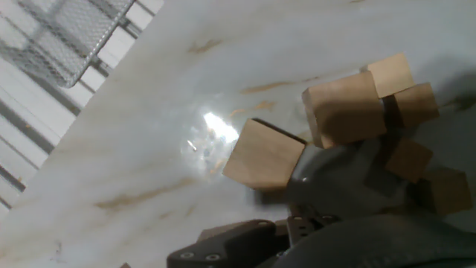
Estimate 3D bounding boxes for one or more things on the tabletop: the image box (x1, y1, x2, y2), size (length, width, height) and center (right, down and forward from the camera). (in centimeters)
1. wooden block: [415, 168, 473, 215], [3.4, 3.4, 3.1], [17.0, 4.7, 28.3] cm
2. wooden block: [376, 135, 433, 183], [3.3, 3.0, 2.9], [13.8, 2.0, 28.6] cm

